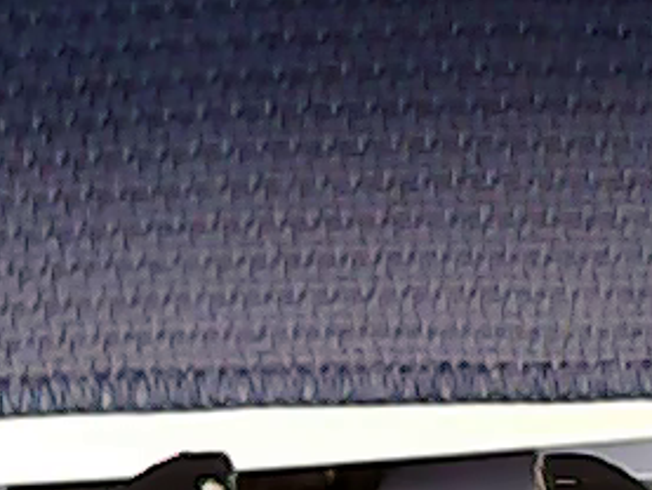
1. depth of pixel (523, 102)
~30.2cm
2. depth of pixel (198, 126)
~30.7cm
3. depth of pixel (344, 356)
~31.0cm
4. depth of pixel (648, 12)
~29.8cm
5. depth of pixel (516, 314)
~30.7cm
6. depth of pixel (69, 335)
~31.4cm
